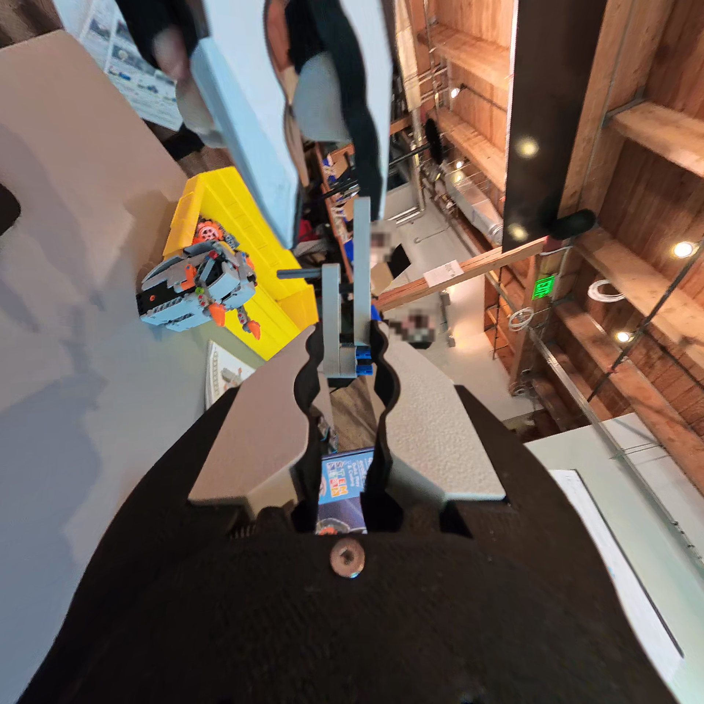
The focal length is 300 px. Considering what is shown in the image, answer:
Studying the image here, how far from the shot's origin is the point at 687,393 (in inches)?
120.51

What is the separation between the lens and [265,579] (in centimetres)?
4.7

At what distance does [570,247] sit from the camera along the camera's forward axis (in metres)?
3.548

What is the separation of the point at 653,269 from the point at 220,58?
4178 mm

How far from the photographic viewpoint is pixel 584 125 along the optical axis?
2533 mm

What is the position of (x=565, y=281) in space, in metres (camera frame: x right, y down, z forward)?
(2.956, -0.984, 4.095)

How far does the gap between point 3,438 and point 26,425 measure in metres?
0.014

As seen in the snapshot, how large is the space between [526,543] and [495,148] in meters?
6.228

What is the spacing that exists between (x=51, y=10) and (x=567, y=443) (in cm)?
580.8

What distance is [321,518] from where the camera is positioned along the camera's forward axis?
1.331 feet

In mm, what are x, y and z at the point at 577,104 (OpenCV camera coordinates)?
(1832, -2010, 2397)

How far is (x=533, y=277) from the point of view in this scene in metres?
4.071

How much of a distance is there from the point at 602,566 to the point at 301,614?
0.053 m

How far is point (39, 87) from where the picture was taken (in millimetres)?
304

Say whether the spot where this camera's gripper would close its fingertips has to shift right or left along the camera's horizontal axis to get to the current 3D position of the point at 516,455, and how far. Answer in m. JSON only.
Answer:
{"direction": "right", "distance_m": 0.042}

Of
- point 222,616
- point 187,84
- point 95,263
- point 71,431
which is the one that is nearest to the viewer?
point 222,616

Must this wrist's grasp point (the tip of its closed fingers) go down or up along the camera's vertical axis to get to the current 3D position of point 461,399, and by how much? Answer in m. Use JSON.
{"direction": "down", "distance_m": 0.027}

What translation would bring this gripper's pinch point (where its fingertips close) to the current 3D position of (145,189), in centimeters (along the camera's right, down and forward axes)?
(-28.2, -21.1, 25.3)

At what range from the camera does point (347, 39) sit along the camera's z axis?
0.122 m

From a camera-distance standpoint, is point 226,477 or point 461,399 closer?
point 226,477

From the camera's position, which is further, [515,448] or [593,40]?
[593,40]

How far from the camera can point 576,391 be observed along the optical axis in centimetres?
395.8

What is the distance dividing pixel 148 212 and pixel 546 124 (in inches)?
130.60

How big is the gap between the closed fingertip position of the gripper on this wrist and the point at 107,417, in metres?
0.240

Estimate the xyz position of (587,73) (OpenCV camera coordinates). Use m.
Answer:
(1.790, -2.122, 2.248)

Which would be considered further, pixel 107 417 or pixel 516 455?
pixel 107 417

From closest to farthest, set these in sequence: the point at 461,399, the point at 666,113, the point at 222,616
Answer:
the point at 222,616 < the point at 461,399 < the point at 666,113
